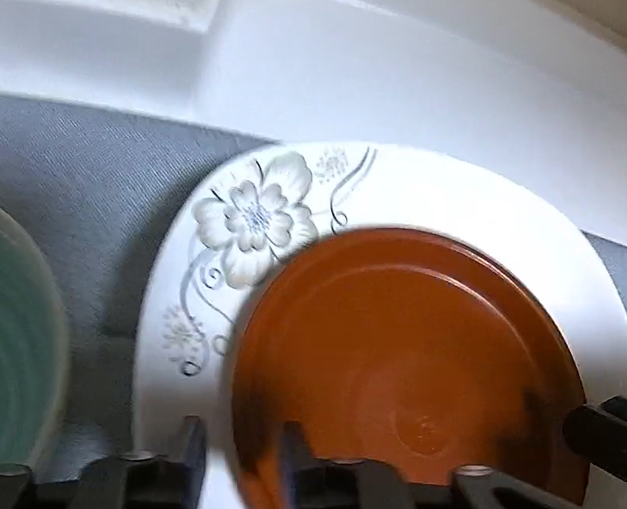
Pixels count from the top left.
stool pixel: No stool visible.
the brown plate seen at (404, 367) distance to camera (inches): 8.0
